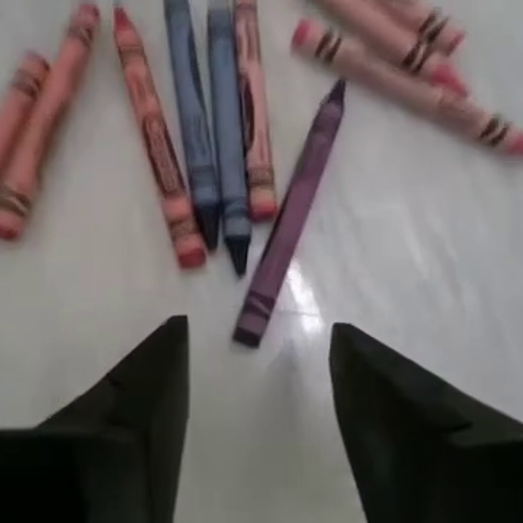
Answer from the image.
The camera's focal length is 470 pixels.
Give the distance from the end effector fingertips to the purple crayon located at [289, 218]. 5.3 cm
